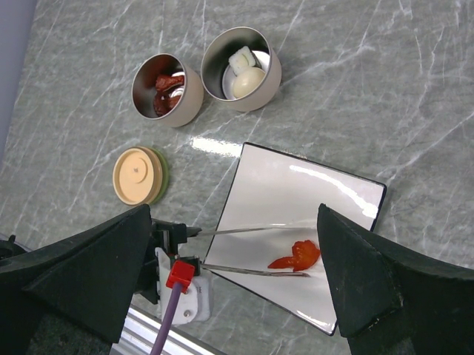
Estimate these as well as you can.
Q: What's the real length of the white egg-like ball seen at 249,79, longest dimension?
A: 5.5 cm
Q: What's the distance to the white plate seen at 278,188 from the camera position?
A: 43.8 cm
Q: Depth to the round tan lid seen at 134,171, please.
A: 54.0 cm
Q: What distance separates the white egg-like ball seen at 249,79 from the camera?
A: 44.3 cm
